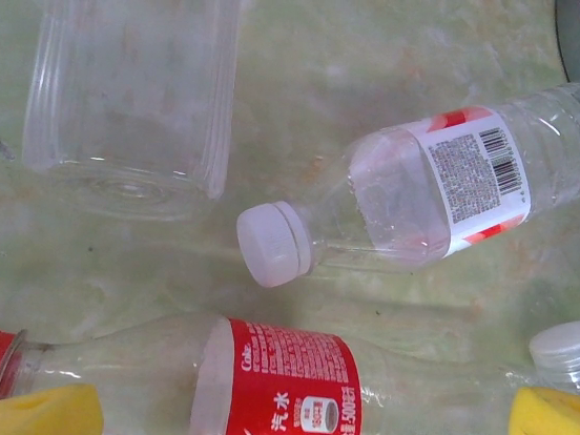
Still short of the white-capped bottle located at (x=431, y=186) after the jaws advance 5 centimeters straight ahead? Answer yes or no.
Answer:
yes
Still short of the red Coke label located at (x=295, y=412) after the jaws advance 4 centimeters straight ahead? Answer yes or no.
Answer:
no
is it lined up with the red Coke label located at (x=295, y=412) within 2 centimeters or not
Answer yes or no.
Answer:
no
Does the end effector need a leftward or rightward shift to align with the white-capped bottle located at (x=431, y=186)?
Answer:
right
